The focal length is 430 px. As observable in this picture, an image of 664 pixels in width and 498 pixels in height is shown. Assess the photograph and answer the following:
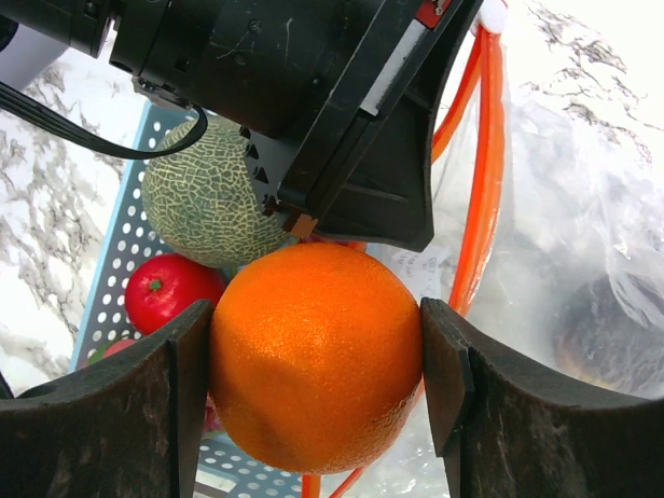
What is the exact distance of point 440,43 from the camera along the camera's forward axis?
0.137 m

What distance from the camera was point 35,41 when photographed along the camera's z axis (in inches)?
19.15

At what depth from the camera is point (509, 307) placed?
0.343 metres

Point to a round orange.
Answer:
[316, 317]

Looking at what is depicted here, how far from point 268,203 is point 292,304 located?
4.0 cm

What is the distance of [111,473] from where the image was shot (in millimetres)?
73

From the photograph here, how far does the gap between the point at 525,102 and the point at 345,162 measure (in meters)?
0.296

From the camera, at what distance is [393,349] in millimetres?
119

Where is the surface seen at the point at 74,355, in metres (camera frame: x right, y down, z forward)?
(-0.197, 0.081, 0.324)

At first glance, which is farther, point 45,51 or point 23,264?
point 45,51

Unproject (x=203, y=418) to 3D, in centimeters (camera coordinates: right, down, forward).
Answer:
(-3.8, 5.0, 12.4)

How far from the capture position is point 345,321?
0.116m

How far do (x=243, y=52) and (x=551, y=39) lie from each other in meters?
0.360

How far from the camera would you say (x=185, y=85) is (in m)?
0.124

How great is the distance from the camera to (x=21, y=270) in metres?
0.449

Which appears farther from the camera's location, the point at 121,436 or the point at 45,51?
the point at 45,51

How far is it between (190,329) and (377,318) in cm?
5.1

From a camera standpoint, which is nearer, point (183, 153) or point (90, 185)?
point (183, 153)
